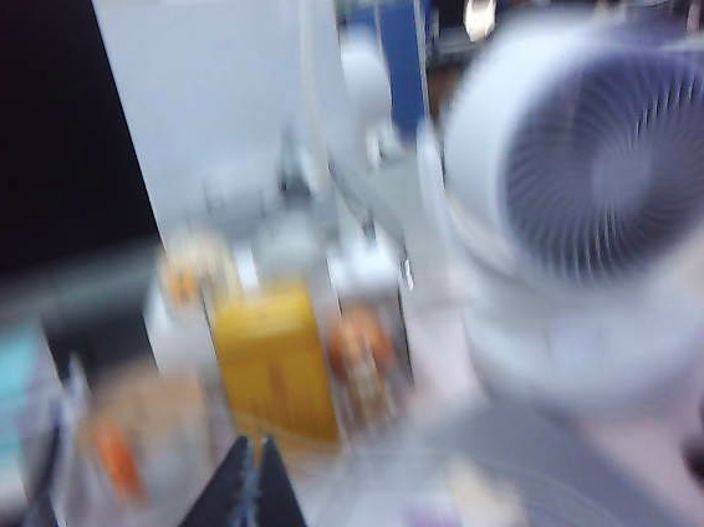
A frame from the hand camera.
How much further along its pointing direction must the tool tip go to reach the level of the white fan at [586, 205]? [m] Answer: approx. 0.327 metres
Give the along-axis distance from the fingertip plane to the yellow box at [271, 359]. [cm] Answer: approx. 27.0 centimetres
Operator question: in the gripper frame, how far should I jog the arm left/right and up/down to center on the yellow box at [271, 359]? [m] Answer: left: 0.030 metres; down: 0.248 metres
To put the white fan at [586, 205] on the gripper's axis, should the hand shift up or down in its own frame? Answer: down
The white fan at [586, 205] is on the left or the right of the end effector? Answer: right
